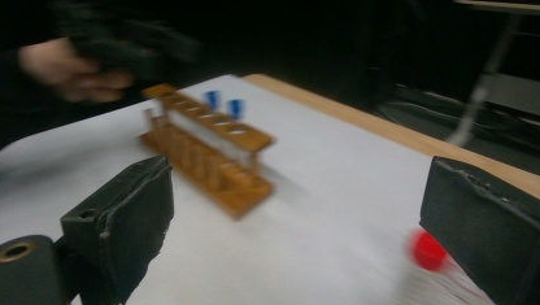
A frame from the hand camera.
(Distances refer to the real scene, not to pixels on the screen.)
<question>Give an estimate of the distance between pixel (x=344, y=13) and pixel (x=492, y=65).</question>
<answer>About 75.9 centimetres apart.</answer>
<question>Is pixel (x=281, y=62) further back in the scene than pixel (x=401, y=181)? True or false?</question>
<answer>true</answer>
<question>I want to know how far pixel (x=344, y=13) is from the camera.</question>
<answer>Maybe 149.7 centimetres.</answer>
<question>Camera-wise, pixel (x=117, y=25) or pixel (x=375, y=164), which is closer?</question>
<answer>That would be pixel (x=117, y=25).</answer>
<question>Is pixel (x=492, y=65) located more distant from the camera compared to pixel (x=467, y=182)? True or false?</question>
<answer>true</answer>
